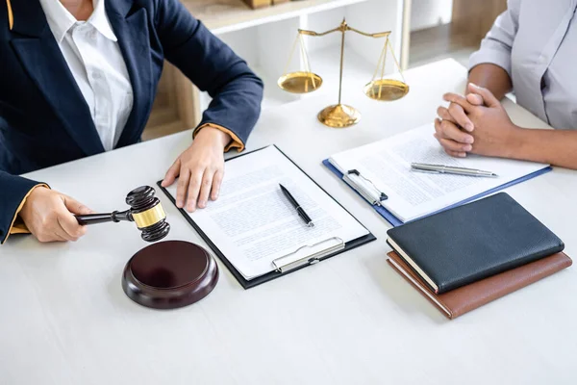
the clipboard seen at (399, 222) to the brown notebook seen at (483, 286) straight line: 0.6 feet.
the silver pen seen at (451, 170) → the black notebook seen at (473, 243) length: 0.7 feet.
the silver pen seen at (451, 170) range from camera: 5.1 feet.
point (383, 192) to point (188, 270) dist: 1.1 feet.
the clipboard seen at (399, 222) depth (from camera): 4.8 feet.
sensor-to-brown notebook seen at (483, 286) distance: 4.4 feet.
